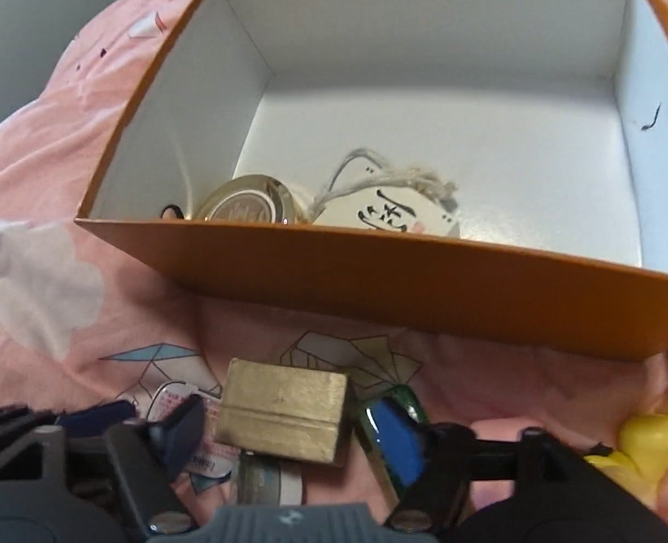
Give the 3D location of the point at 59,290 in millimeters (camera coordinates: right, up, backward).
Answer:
(-170, -8, -213)

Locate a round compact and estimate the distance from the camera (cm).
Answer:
(252, 205), 25.4 cm

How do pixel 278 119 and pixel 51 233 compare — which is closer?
pixel 51 233

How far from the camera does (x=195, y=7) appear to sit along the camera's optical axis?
9.16 inches

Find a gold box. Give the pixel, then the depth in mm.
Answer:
(285, 411), 177 mm

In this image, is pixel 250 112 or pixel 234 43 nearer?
pixel 234 43

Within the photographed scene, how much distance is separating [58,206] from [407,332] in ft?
0.81

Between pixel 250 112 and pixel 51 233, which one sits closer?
pixel 51 233

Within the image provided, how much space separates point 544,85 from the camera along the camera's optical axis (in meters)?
0.26

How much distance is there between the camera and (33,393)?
0.18 meters

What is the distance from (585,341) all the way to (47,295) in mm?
308

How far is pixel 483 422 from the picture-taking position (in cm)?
18.4

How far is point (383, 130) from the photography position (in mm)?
282

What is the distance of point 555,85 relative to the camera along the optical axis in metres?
0.26

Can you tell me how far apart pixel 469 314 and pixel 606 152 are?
0.569ft

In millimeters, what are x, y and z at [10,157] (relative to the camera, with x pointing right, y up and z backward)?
(-269, 106, -257)

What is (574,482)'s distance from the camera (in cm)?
5.7

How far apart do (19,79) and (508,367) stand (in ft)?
5.32

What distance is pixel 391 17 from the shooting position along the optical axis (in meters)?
0.26
